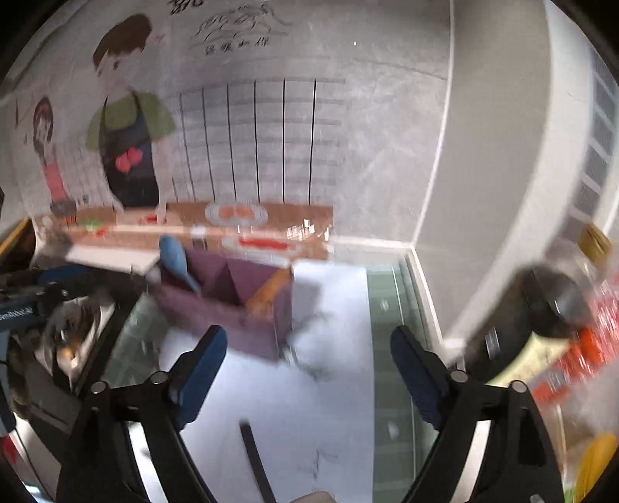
Pick the nearer of the purple box at (232, 321) and the blue utensil at (176, 259). -> purple box
Camera-to-dark straight handle at (255, 461) range? Measure in cm. Digits only. -> 18.9
How far away from the viewer does the spot at pixel (349, 202) sit? Measure in cm. Digits only. -> 36.0
